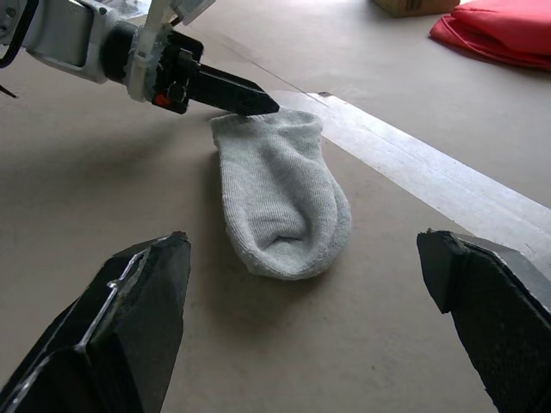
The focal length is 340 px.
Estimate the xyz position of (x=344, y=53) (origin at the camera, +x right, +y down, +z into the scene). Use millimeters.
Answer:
(86, -191, 414)

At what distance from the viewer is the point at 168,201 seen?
0.24 metres

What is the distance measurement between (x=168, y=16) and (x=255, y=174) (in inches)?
5.46

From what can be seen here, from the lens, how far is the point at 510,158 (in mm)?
250

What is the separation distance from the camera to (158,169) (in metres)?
0.27

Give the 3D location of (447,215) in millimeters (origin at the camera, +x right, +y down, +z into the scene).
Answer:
(111, 5, 217)

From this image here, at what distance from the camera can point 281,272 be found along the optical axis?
7.10 inches

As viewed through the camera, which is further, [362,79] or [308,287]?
[362,79]

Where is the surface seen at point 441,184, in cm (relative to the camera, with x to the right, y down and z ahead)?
(11.8, -1.6, 23.7)

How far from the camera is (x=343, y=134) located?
289 millimetres

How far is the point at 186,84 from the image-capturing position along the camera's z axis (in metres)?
0.27

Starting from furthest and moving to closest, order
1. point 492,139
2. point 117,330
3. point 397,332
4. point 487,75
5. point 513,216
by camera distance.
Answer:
point 487,75 > point 492,139 > point 513,216 > point 397,332 > point 117,330

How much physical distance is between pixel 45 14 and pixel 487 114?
36.8cm

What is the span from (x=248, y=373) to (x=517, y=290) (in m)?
0.12

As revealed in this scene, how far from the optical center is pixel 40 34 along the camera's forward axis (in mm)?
249

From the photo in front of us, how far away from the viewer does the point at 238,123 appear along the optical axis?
284 millimetres

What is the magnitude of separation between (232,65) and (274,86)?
0.286 feet

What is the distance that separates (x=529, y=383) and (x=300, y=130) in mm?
226

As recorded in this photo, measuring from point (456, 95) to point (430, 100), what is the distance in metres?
0.03

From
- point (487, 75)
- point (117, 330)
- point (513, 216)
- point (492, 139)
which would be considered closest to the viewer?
point (117, 330)

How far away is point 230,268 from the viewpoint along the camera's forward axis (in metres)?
0.20

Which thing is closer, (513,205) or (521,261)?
(521,261)

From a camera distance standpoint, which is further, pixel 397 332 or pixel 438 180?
pixel 438 180
